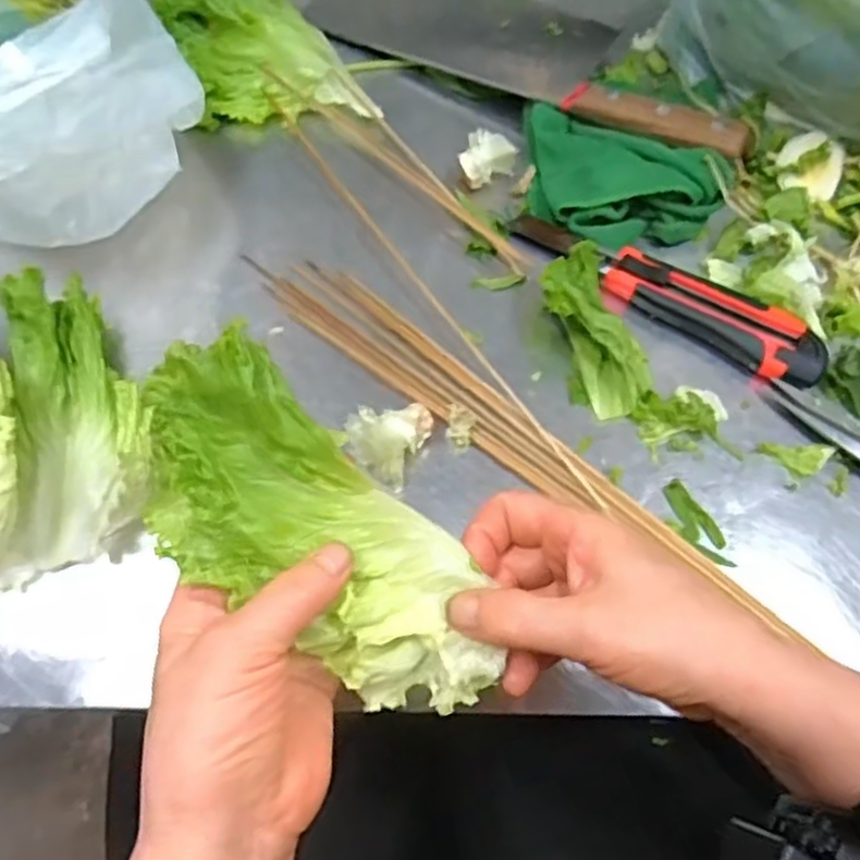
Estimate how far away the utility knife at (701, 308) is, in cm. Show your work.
Edges: (601, 270), (826, 366)
True size across the line of sight ~ 15.4 cm
Apparent size = sqrt((826 - 601)**2 + (366 - 270)**2) = 245 px
Focal length ~ 760 px
Distance from the camera = focal length * true size / apparent size = 760 * 15.4 / 245 = 47.8 cm
